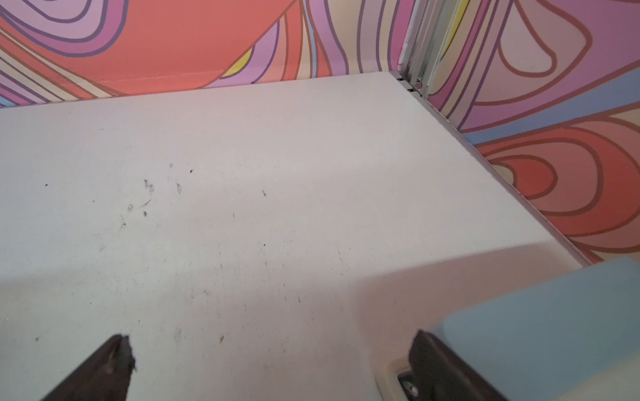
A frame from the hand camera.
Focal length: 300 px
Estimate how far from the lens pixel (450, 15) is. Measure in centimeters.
about 40.3 centimeters

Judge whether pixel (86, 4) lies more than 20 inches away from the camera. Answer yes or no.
no

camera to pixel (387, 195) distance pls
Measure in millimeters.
about 269 millimeters

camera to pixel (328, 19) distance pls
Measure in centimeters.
about 38.8 centimeters

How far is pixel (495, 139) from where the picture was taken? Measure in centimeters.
about 38.2 centimeters

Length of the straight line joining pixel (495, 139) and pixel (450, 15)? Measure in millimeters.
about 158 millimeters

